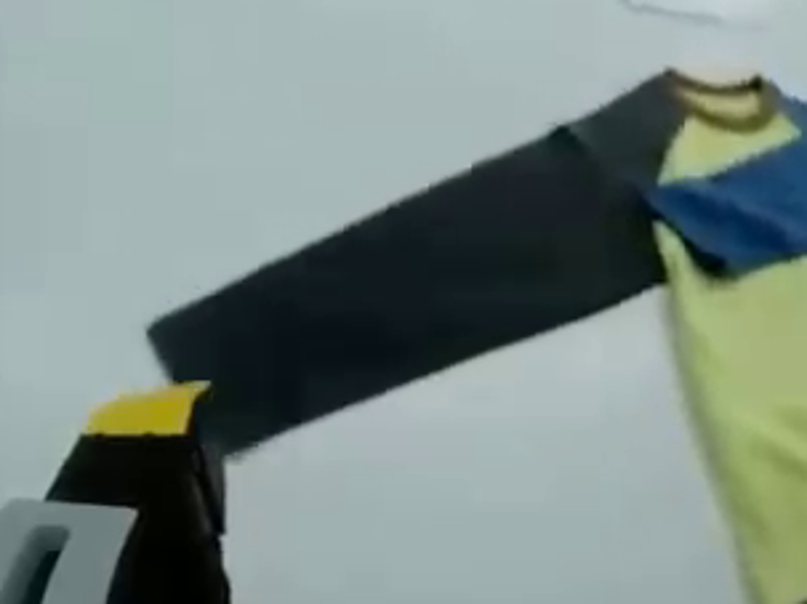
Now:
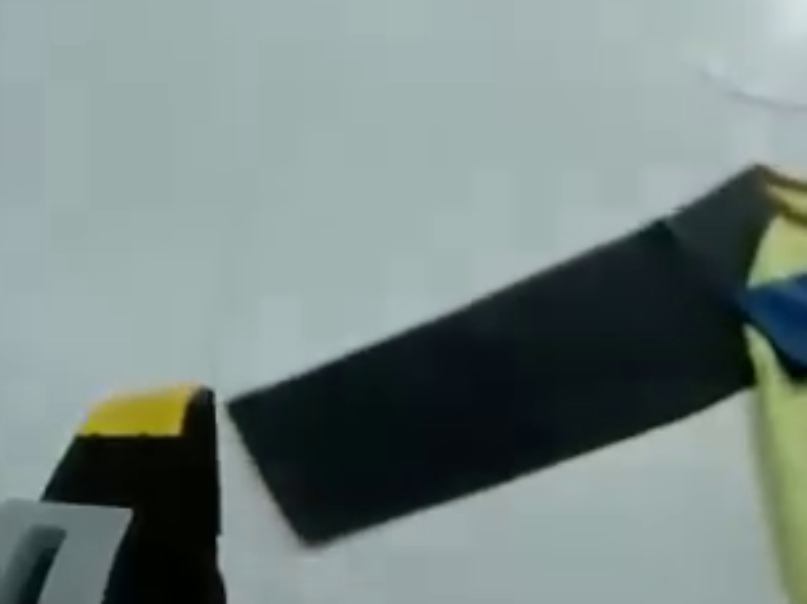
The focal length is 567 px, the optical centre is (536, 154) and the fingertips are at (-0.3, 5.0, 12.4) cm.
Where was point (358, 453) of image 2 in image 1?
[269, 360]
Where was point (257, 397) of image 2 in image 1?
[174, 318]
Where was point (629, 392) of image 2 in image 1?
[535, 289]
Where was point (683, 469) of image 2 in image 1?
[599, 364]
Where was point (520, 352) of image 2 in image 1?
[427, 257]
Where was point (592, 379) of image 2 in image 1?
[496, 277]
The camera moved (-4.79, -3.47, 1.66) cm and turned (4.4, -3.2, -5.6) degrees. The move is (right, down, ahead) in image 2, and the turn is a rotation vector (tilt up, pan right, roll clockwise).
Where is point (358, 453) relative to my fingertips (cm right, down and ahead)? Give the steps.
Same point in image 1: (269, 360)
Lens distortion: too large to triangulate
Depth by eye ~ 24.6 cm
Right of the camera ~ -9.0 cm
Down from the camera ~ 15.1 cm
From the fingertips = (right, down, depth) - fingertips = (-9.0, 15.1, 24.6) - (-0.3, 5.0, 12.4) = (-8.7, 10.1, 12.2) cm
Would closing now pinch that exact spot? no
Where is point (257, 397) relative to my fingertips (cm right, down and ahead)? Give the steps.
Same point in image 1: (174, 318)
Lens distortion: too large to triangulate
Depth by eye ~ 24.8 cm
Right of the camera ~ -14.5 cm
Down from the camera ~ 12.6 cm
From the fingertips = (right, down, depth) - fingertips = (-14.5, 12.6, 24.8) - (-0.3, 5.0, 12.4) = (-14.2, 7.6, 12.4) cm
Would closing now pinch that exact spot? no
